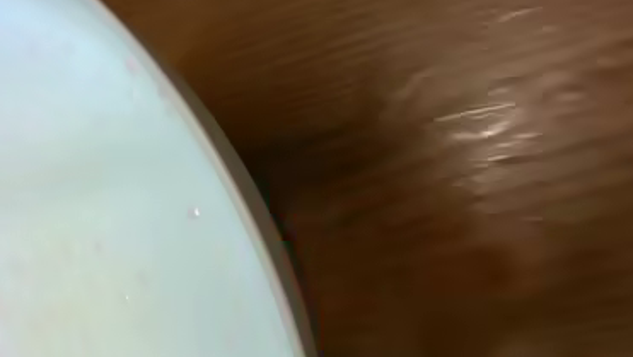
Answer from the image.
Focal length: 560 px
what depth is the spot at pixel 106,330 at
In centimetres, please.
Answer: 11.7 cm
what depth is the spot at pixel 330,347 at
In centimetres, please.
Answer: 24.6 cm
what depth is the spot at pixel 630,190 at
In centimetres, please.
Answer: 20.3 cm
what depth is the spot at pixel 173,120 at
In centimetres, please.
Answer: 10.7 cm
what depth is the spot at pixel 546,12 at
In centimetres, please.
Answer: 21.3 cm
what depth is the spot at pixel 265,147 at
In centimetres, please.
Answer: 25.6 cm
